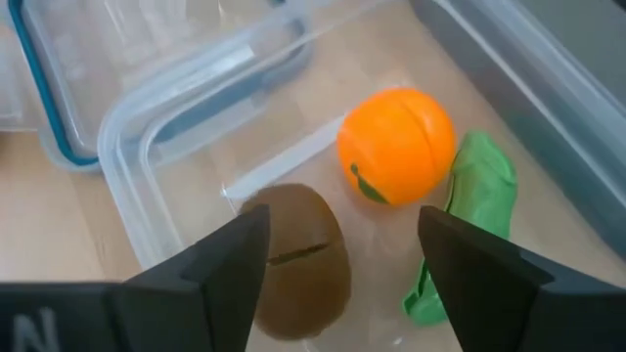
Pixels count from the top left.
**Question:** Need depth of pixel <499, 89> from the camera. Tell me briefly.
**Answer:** It's 5.9 inches away.

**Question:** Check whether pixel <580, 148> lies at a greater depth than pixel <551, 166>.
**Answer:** no

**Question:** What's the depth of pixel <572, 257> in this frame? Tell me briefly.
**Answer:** Close to 6.2 inches.

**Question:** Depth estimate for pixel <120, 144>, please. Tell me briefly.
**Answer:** It's about 4.8 inches away.

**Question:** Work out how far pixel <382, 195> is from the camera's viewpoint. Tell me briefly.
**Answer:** Roughly 5.6 inches.

